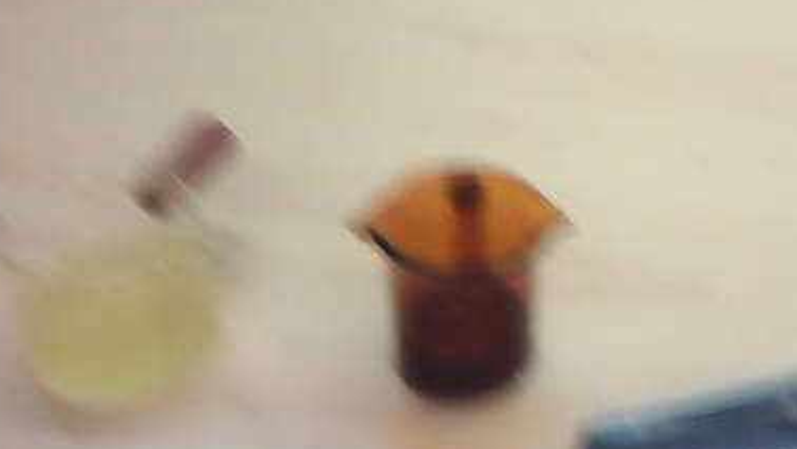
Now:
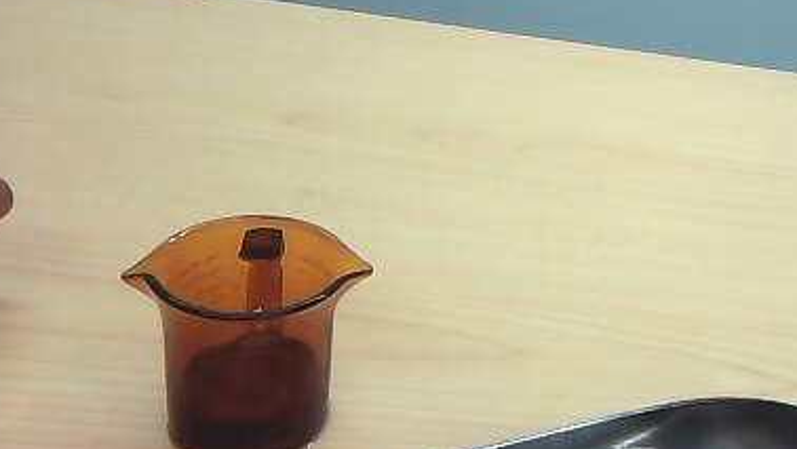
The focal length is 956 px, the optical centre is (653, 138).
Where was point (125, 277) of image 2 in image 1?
[349, 227]
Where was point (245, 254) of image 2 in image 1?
[455, 206]
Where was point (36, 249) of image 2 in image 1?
[254, 183]
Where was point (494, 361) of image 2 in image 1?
[681, 298]
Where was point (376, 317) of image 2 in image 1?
[566, 251]
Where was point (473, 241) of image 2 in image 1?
[649, 171]
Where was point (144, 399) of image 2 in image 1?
[367, 334]
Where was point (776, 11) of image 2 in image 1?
out of view
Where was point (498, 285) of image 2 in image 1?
[678, 218]
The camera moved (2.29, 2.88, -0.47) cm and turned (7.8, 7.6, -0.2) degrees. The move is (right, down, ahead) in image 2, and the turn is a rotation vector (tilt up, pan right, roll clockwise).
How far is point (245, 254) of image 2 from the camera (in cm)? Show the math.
In image 1: (455, 206)
Lens distortion: small
Corrected for the turn = (455, 206) rotated by (-7.8, -7.6, 0.2) degrees = (312, 343)
Disparity in y = 343 - 254 = 89 px
Pixels from centre = 343 - 138 = 205 px
Depth = (focal length * move down - pixels from centre * move ahead) / disparity = (956 * 2.88 - 205 * (-0.47)) / 89 = (2753.28 - (-96.35)) / 89 = 2849.63 / 89 = 32.0 cm
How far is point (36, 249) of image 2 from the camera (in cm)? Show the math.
In image 1: (254, 183)
Lens distortion: small
Corrected for the turn = (254, 183) rotated by (-7.8, -7.6, 0.2) degrees = (87, 321)
Disparity in y = 321 - 249 = 72 px
Pixels from centre = 321 - 138 = 183 px
Depth = (focal length * move down - pixels from centre * move ahead) / disparity = (956 * 2.88 - 183 * (-0.47)) / 72 = (2753.28 - (-86.01)) / 72 = 2839.29 / 72 = 39.4 cm
